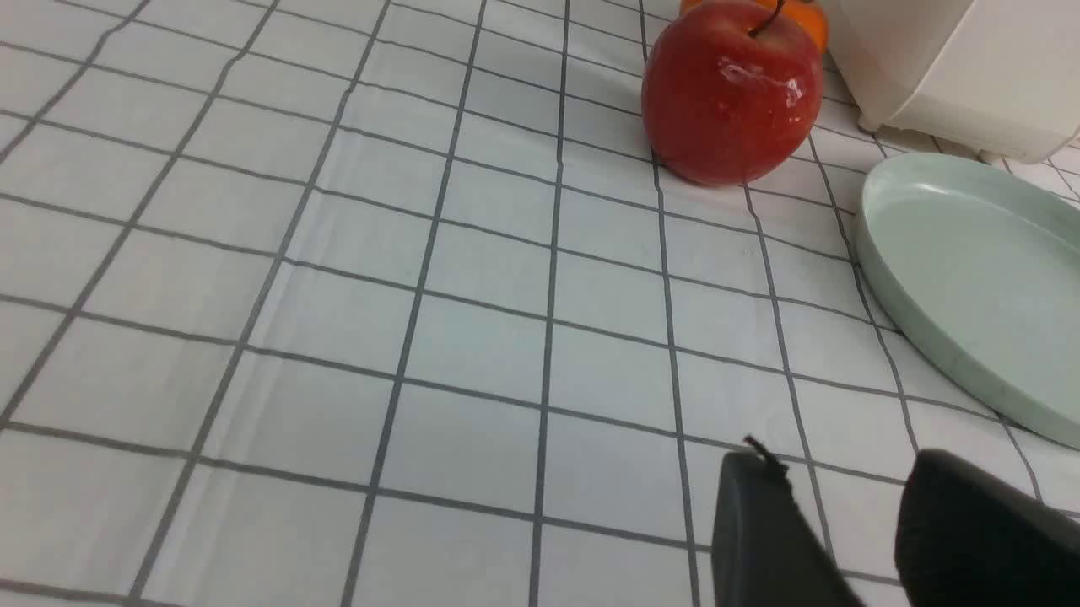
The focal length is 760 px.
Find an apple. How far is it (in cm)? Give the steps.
Pixel: (729, 94)
Endpoints: (642, 94), (823, 94)
Size in the image = 823 - 642 = 181 px
True size: about 7.6 cm
Distance = focal length * true size / size in the image = 760 * 7.6 / 181 = 31.9 cm
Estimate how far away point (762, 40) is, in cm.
31.3
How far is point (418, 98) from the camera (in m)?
0.341
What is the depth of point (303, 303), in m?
0.241
